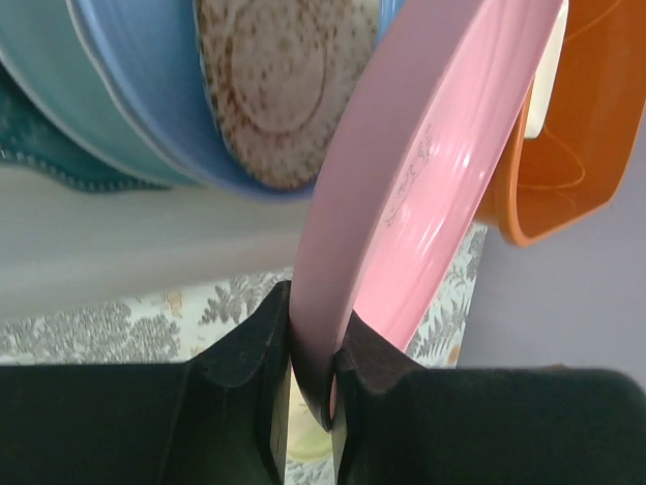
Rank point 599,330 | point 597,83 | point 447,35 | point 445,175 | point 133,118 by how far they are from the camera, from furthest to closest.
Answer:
point 599,330 > point 597,83 > point 445,175 > point 133,118 > point 447,35

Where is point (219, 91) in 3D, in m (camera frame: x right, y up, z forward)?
(-0.044, 0.064, 0.171)

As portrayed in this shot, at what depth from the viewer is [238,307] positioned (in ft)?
1.123

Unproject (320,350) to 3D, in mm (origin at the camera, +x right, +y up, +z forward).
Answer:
(-1, -27, 102)

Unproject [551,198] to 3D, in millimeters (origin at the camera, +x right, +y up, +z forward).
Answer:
(270, 52, 484)

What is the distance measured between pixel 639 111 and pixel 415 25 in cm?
55.4

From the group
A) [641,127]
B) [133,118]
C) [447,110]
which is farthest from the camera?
[641,127]

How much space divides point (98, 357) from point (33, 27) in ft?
0.660

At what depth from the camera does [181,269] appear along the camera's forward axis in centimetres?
29.4

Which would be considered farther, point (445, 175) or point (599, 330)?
point (599, 330)

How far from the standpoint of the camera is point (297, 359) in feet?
0.367

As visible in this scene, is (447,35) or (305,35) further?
(305,35)

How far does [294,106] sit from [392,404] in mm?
182

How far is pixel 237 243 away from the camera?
1.032ft

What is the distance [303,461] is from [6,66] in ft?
1.516

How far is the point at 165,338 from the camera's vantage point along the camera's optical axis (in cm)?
29.9

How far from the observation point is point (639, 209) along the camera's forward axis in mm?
574

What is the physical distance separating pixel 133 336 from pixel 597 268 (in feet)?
2.099

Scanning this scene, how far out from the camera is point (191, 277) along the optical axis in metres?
0.299

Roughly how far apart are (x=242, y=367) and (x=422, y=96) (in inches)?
2.41

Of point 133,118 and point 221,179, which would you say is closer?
point 133,118

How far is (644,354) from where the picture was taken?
1.913 ft

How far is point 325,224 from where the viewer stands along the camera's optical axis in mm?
95
